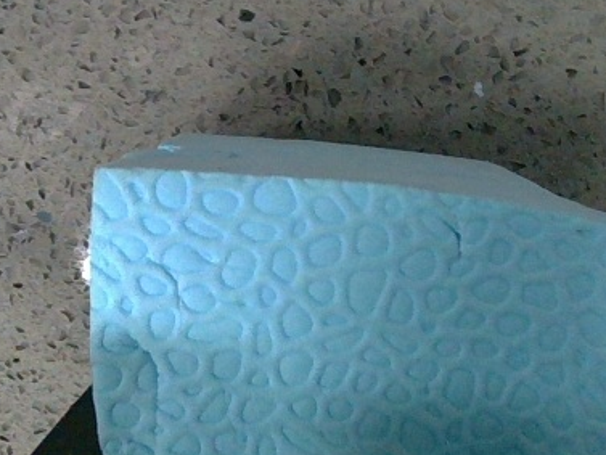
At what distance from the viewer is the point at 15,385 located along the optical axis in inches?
5.48

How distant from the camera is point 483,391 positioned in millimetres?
65

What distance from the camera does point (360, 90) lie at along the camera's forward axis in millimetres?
124

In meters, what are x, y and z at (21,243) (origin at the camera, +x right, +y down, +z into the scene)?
(-0.060, 0.004, 0.133)

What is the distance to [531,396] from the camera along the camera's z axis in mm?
66

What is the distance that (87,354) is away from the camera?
0.449 feet

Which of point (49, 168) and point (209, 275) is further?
point (49, 168)

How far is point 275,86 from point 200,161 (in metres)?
0.059

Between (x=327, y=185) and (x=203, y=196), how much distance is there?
0.040ft

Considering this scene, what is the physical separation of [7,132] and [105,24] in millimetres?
31

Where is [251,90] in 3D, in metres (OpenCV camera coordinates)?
(-0.010, -0.027, 0.125)

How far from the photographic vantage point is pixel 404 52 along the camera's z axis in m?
0.123

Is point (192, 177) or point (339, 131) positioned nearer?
point (192, 177)

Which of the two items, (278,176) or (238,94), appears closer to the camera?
(278,176)

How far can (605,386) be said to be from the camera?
0.217 feet

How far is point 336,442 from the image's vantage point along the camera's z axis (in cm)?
6.6

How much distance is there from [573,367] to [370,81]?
0.240 ft

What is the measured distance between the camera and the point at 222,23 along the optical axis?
0.405 feet

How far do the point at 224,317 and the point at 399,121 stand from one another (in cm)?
7.3

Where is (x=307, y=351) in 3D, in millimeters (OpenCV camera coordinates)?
(0, 12, 64)

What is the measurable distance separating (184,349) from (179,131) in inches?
2.83
